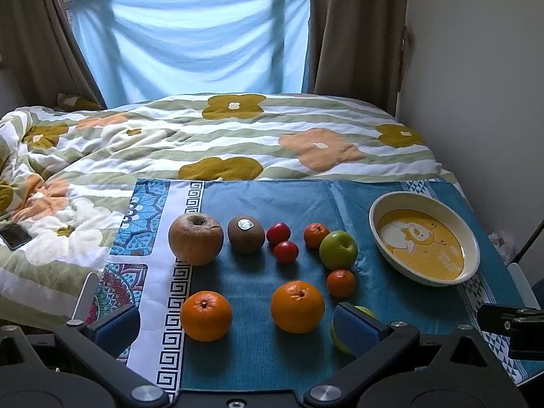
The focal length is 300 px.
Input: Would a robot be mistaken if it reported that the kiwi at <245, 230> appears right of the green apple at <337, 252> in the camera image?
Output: yes
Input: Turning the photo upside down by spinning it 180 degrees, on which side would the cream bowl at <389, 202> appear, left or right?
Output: left
